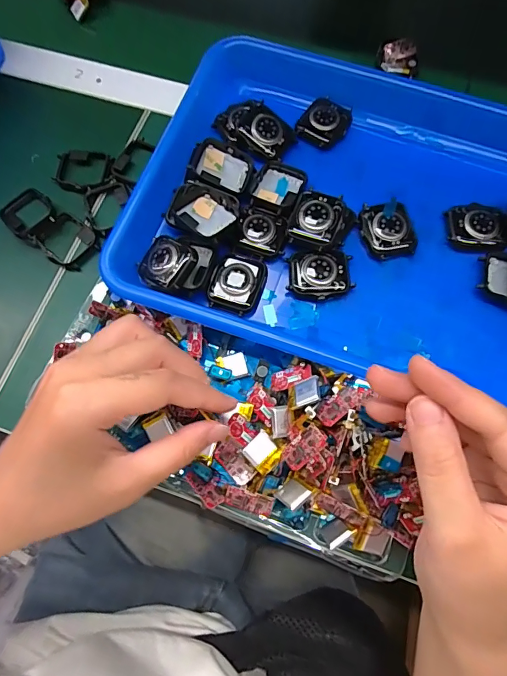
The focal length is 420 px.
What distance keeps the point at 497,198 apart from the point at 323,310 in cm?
16.5

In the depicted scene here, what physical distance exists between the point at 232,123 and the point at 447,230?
183mm

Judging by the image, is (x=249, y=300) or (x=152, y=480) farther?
(x=249, y=300)

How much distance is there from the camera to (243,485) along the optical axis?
0.854 ft

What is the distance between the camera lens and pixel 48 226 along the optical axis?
331 millimetres

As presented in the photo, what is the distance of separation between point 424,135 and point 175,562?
43.5 cm

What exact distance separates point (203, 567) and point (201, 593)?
2.6 centimetres

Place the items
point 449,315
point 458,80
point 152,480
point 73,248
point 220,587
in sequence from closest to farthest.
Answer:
point 152,480 → point 449,315 → point 73,248 → point 220,587 → point 458,80

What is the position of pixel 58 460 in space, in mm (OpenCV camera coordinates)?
(-85, 54, 183)

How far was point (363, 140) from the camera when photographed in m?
0.344

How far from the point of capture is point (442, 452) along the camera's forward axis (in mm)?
165

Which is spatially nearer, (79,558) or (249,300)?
(249,300)

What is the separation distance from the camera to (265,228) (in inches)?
12.01

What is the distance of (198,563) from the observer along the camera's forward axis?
39.0cm

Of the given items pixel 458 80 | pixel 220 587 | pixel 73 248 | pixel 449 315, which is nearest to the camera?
pixel 449 315

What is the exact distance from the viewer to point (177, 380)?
0.656 feet

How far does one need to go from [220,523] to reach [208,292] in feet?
0.759

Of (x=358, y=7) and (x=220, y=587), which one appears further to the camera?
(x=358, y=7)

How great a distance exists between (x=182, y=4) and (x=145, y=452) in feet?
5.518

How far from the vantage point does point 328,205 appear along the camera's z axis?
0.298m

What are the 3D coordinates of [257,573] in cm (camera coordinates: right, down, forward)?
(0.4, 23.7, 42.2)

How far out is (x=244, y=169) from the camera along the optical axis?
0.321m

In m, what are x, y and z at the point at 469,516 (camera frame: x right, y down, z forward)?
(0.084, 0.070, 0.163)
